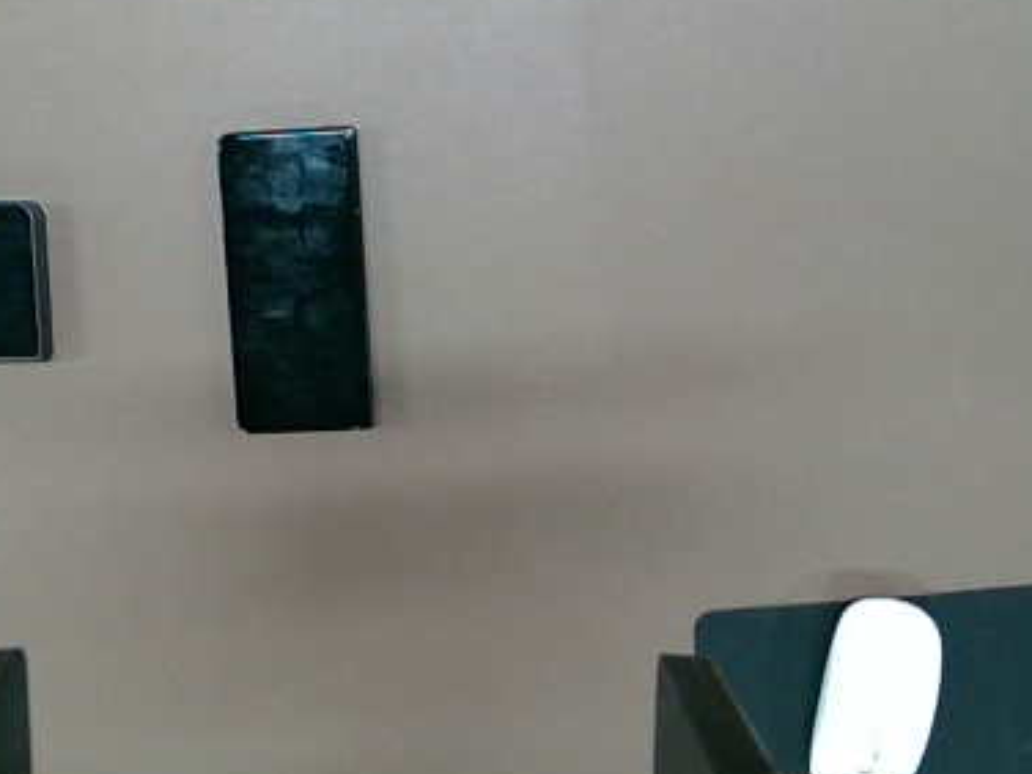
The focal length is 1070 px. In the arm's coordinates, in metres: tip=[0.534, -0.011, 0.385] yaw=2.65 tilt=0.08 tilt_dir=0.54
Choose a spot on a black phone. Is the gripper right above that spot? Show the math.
Black phone: at (289, 182)
Going straight down, the gripper lands at: (425, 276)
Gap right in the picture: about -0.068 m
Gap up in the picture: about 0.050 m
Picture right, in the arm's axes = (cos(yaw), sin(yaw)) = (cos(2.65), sin(2.65)) = (-0.882, 0.472)
Picture up, in the arm's axes = (-sin(yaw), cos(yaw)) = (-0.472, -0.882)
Move = gap right * picture right + gap up * picture up = -0.068 * (-0.882, 0.472) + 0.050 * (-0.472, -0.882) = (0.036, -0.076) m
New position = tip + move = (0.534, -0.011) + (0.036, -0.076) = (0.570, -0.087) m
Length of the move = sqrt(0.036^2 + (-0.076)^2) = 0.084 m
Lined up (within 0.02 m)? 0.084 >= 0.02, so no
